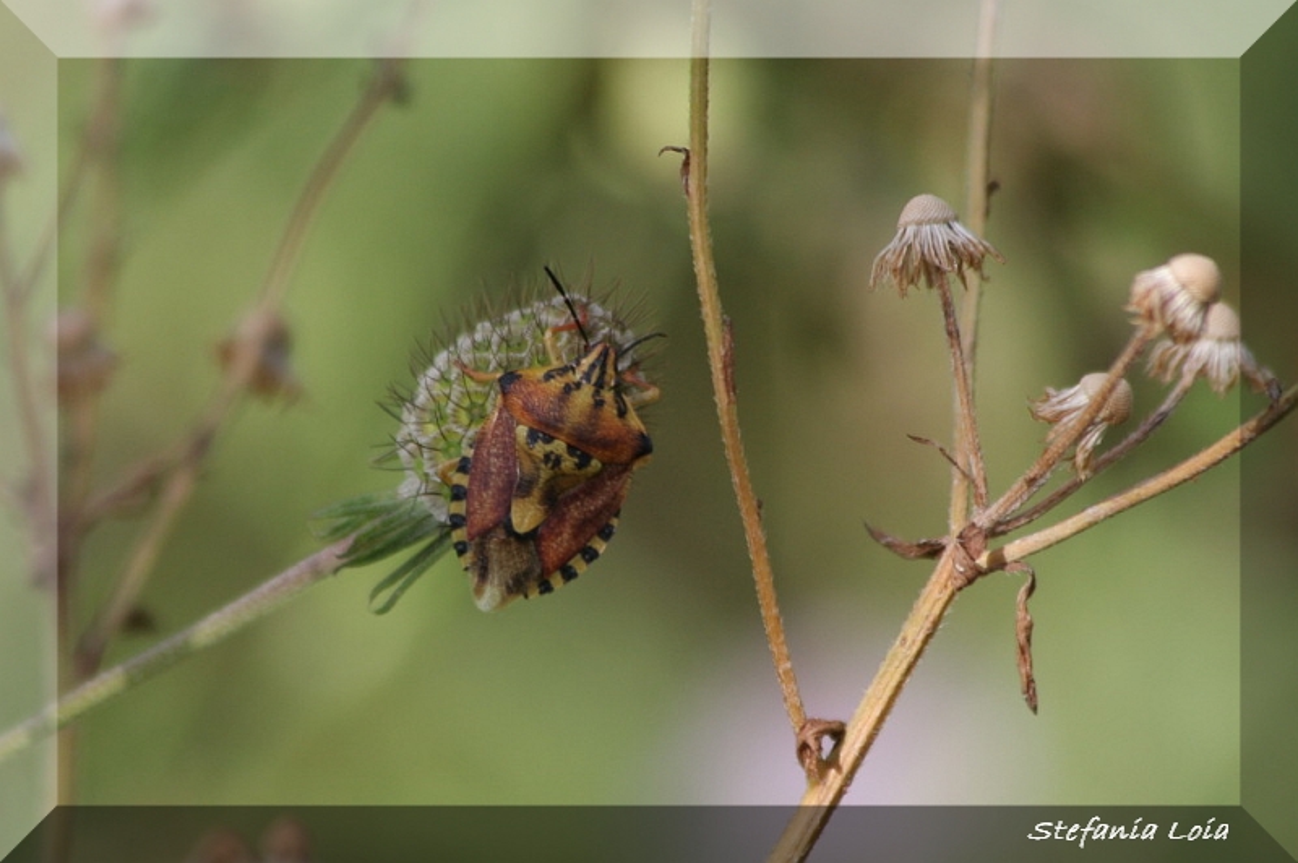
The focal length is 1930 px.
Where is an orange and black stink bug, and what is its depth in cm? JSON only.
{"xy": [547, 469], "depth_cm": 9.1}
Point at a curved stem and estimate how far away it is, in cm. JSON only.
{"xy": [1100, 461], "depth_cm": 7.9}
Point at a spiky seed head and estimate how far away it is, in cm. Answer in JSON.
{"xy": [476, 393], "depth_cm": 9.1}
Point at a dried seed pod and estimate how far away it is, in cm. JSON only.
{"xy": [928, 247], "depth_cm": 8.1}
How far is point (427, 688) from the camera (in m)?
0.133
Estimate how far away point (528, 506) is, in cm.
9.1
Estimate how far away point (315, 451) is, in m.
0.133
